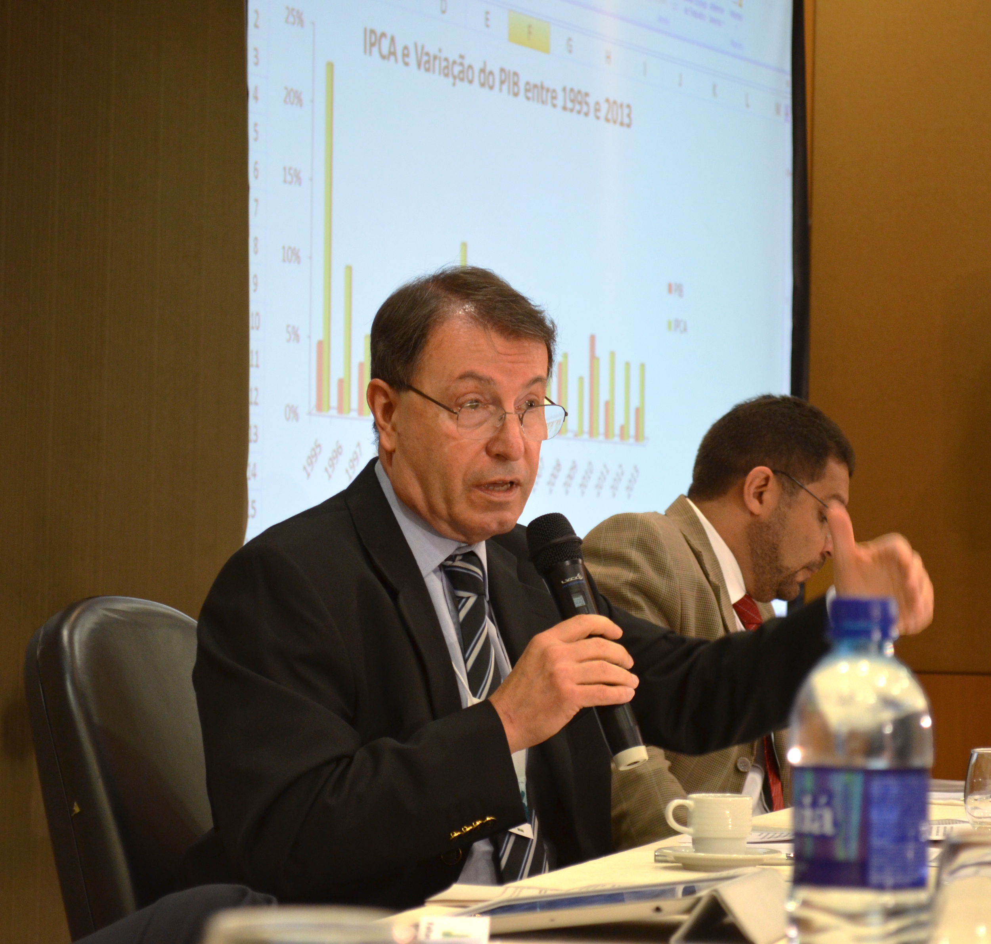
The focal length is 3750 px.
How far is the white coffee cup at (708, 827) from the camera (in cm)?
327.9
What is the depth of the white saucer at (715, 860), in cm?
322.7
